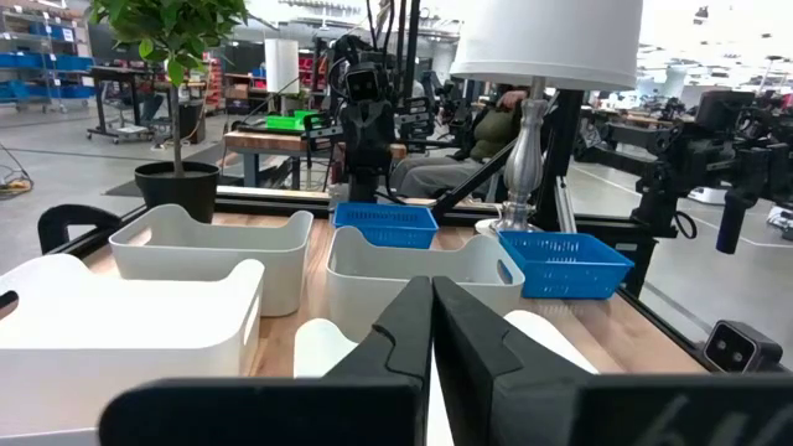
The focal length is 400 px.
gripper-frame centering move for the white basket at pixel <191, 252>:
22.2 centimeters left, 10.8 centimeters down.
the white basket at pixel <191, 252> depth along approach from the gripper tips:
27.5 centimeters.
